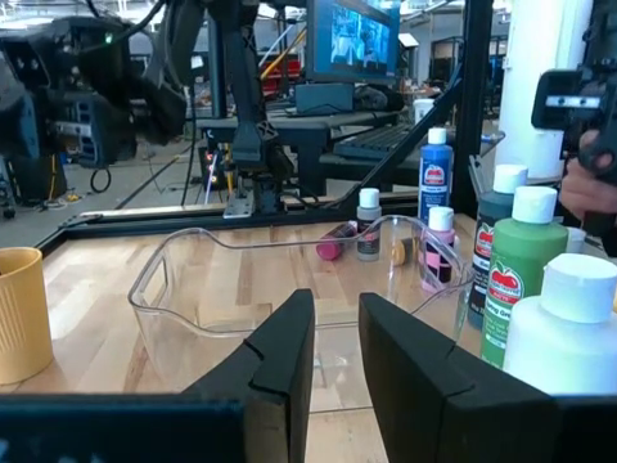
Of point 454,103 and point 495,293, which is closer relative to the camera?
point 495,293

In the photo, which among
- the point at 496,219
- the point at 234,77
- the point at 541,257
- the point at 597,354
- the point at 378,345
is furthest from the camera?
the point at 234,77

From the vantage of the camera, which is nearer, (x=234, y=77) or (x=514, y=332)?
(x=514, y=332)

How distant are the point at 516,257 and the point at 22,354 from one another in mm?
415

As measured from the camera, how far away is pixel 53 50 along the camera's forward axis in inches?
12.78

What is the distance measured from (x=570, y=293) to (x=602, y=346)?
25 mm

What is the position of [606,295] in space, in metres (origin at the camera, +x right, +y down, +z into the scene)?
(0.130, 0.028, 0.183)

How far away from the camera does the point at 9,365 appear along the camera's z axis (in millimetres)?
351

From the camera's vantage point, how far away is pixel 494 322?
337 millimetres

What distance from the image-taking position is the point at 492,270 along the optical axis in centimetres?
33.1

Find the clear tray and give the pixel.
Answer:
[270, 275]

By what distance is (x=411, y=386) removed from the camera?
0.07 meters

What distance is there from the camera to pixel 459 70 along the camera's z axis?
0.69 metres

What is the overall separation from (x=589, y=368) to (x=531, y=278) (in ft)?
0.45

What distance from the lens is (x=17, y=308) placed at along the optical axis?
0.34 metres

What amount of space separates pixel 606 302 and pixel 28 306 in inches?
16.17

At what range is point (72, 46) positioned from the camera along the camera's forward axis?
1.087ft

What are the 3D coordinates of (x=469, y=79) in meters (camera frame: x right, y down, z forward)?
(0.263, -0.249, 0.685)
